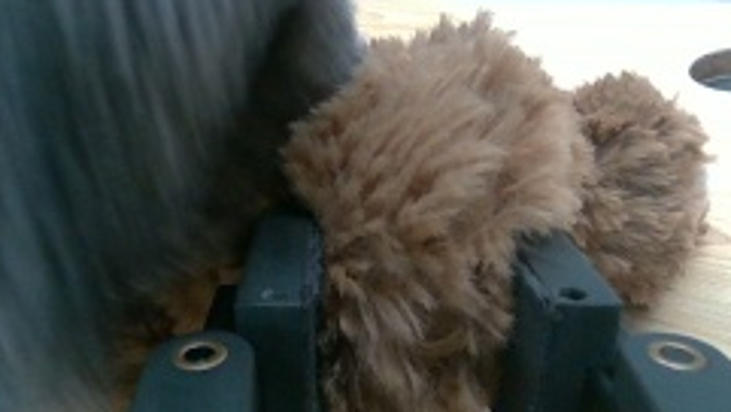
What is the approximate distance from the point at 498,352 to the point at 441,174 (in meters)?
0.025

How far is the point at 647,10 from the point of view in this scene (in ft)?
1.350

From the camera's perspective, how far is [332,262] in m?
0.089

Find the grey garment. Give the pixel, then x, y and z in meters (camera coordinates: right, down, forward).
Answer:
(4, 77), at (-0.050, -0.018, 0.090)

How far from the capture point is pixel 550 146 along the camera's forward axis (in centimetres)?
9.5

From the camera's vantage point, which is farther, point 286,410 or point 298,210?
point 298,210

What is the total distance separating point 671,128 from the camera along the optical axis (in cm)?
19.3

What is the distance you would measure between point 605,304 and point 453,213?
2.2cm

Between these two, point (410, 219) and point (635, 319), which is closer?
point (410, 219)

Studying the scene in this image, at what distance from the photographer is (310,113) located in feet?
0.333

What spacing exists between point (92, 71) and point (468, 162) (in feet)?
0.182

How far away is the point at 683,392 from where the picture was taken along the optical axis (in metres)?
0.065

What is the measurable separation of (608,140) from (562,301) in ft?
0.414

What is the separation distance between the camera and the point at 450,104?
0.098m

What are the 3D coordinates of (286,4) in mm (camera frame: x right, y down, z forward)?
(-13, -34, 111)

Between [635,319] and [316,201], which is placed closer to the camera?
[316,201]

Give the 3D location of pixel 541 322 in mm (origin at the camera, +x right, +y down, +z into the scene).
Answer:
(20, 14, 77)

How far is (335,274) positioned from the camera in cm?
8.8
